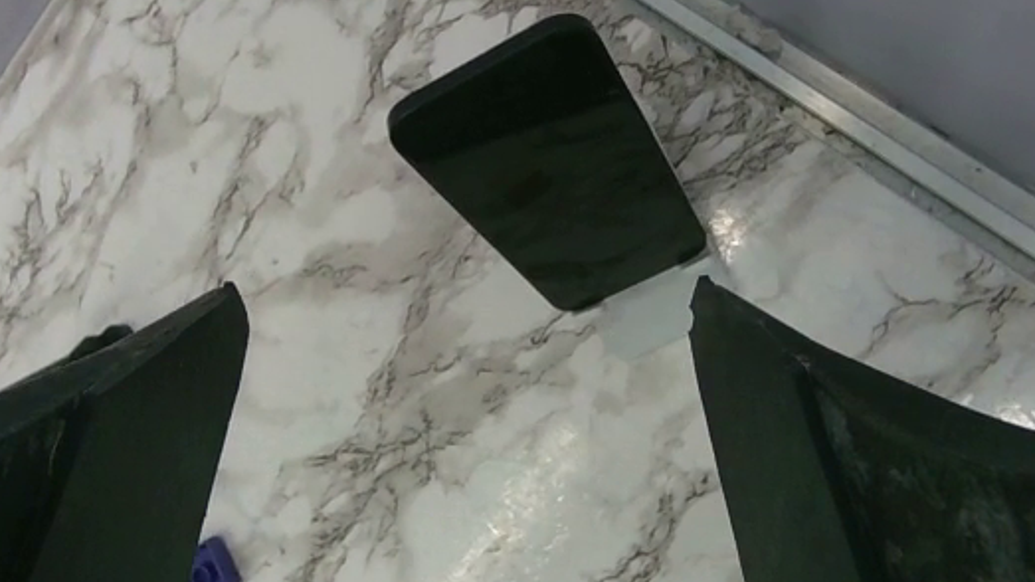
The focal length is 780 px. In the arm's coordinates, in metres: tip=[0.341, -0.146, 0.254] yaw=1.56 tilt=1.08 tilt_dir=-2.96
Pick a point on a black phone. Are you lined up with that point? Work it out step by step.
Black phone: at (535, 141)
Spot straight below the gripper: (653, 326)
Gap right in the picture: about -0.013 m
Gap up in the picture: about 0.057 m
Picture right, in the arm's axes = (cos(yaw), sin(yaw)) = (cos(1.56), sin(1.56)) = (0.011, 1.000)
Picture up, in the arm's axes = (-sin(yaw), cos(yaw)) = (-1.000, 0.011)
Move = gap right * picture right + gap up * picture up = -0.013 * (0.011, 1.000) + 0.057 * (-1.000, 0.011) = (-0.057, -0.012) m
Target = tip + move = (0.341, -0.146) + (-0.057, -0.012) = (0.284, -0.158) m
Distance to move = sqrt((-0.057)^2 + (-0.012)^2) = 0.058 m
Lined up (within 0.02 m)? 0.058 >= 0.02, so no
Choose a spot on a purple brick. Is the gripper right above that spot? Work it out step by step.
Purple brick: at (212, 577)
Spot straight below the gripper: (653, 326)
Gap right in the picture: about -0.244 m
Gap up in the picture: about -0.131 m
Picture right, in the arm's axes = (cos(yaw), sin(yaw)) = (cos(1.56), sin(1.56)) = (0.011, 1.000)
Picture up, in the arm's axes = (-sin(yaw), cos(yaw)) = (-1.000, 0.011)
Move = gap right * picture right + gap up * picture up = -0.244 * (0.011, 1.000) + (-0.131) * (-1.000, 0.011) = (0.128, -0.245) m
Target = tip + move = (0.341, -0.146) + (0.128, -0.245) = (0.469, -0.391) m
Distance to move = sqrt(0.128^2 + (-0.245)^2) = 0.276 m
Lined up (within 0.02 m)? 0.276 >= 0.02, so no
